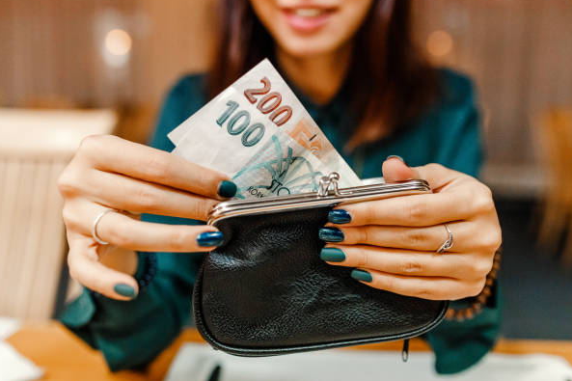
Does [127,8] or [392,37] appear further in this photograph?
[127,8]

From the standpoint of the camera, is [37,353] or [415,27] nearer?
[37,353]

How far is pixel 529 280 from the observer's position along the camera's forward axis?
2473 millimetres

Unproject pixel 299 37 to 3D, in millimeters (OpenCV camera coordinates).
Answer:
(18, -207, 615)

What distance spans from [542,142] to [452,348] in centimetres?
376

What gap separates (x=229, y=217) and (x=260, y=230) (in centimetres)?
3

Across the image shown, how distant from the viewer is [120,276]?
358 millimetres

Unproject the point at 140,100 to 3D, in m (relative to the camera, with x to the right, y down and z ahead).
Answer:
(-1.55, -0.95, 4.86)

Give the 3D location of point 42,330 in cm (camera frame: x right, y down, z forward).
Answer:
(-35, 20, 65)

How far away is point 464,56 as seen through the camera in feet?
14.3

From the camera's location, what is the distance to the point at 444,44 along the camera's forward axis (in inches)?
170

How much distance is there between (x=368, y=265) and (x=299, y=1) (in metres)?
0.36

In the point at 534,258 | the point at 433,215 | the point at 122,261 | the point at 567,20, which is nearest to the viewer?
the point at 433,215

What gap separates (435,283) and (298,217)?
0.14 meters

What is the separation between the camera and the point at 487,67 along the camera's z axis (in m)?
4.36

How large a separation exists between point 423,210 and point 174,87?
65 centimetres

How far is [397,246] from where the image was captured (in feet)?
1.25

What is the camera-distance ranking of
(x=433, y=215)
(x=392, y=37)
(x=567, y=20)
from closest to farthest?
(x=433, y=215), (x=392, y=37), (x=567, y=20)

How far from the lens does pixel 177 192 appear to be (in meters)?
0.36

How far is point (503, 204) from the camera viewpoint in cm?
378

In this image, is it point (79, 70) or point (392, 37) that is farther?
point (79, 70)

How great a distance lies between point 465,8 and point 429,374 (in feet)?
14.8

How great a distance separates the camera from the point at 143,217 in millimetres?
404
